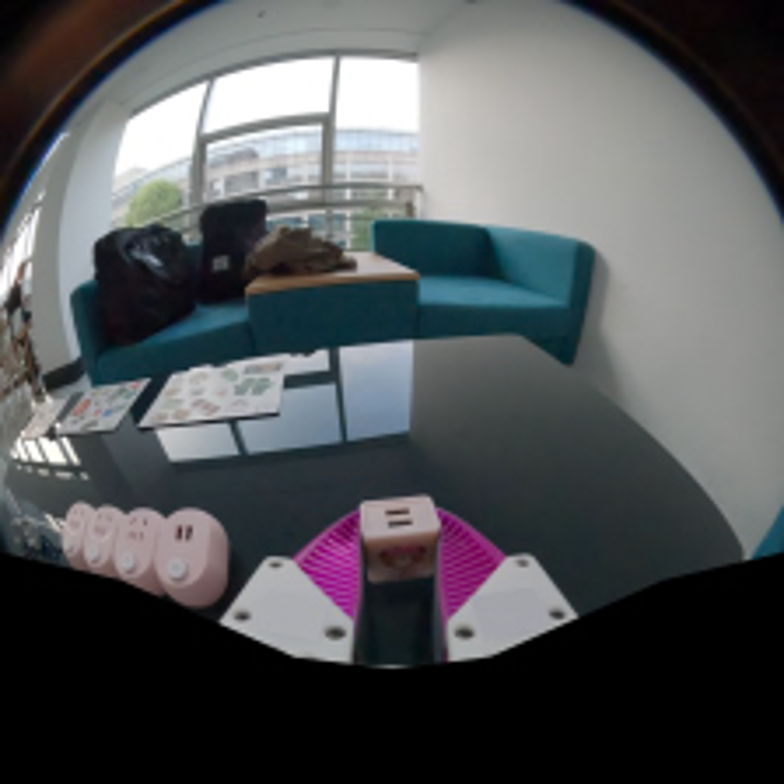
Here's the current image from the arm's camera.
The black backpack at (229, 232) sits 0.97 meters from the camera.
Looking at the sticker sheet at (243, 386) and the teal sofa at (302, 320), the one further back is the teal sofa.
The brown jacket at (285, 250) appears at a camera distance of 0.75 meters.
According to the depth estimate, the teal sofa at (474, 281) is 1.19 meters from the camera.
